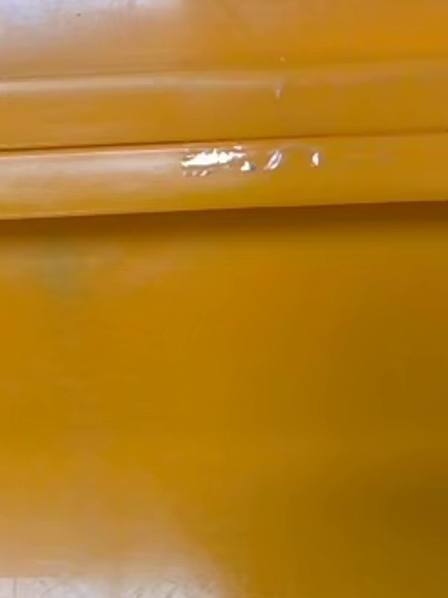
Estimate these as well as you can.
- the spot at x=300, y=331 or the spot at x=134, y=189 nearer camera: spot at x=134, y=189
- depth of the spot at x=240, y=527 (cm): 25.4
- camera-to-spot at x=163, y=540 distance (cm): 25.5
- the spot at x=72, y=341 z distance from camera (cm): 24.0
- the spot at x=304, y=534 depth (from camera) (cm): 25.4
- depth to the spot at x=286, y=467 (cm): 24.9
